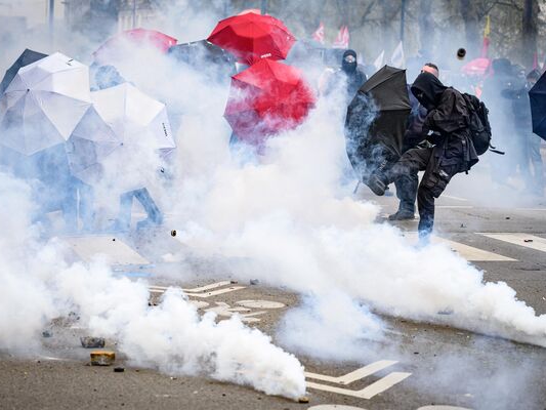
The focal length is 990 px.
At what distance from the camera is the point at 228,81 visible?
12.0 m

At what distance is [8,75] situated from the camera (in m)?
11.0

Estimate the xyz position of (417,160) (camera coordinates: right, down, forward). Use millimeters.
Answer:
(1384, -427, 9479)

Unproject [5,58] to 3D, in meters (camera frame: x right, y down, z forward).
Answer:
(-5.13, -2.80, 19.05)

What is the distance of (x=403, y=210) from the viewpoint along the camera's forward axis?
12.2 m

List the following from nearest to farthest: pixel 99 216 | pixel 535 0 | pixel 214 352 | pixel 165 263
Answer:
pixel 214 352, pixel 165 263, pixel 99 216, pixel 535 0

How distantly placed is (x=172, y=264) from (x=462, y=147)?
2.87 m

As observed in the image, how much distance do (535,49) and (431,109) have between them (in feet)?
107

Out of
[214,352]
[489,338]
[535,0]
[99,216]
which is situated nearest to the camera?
[214,352]

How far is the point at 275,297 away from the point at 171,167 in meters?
3.48

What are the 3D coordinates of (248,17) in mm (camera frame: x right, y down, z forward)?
(-342, -2602, 13793)

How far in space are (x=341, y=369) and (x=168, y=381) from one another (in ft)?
3.28

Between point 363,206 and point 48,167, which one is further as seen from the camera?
point 363,206

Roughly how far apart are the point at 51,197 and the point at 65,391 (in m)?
5.10

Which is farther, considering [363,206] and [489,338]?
[363,206]

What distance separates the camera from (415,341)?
621cm

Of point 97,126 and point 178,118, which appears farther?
point 178,118

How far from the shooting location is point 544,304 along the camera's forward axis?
7527mm

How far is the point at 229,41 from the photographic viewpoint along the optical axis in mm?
13514

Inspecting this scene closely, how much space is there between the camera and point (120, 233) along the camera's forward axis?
10219mm

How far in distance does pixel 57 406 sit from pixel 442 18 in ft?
133

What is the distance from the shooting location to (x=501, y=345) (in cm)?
618

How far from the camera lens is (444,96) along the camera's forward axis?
913 centimetres
